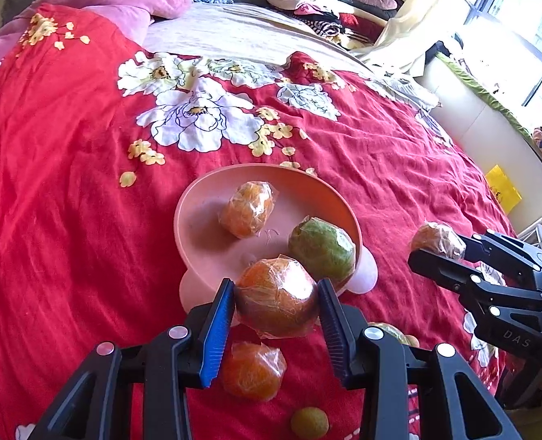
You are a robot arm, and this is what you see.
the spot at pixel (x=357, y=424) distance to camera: 0.134 m
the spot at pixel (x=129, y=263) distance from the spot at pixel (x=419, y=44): 1.978 m
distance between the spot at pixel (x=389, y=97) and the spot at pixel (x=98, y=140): 0.591 m
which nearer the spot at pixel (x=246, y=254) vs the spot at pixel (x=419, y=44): the spot at pixel (x=246, y=254)
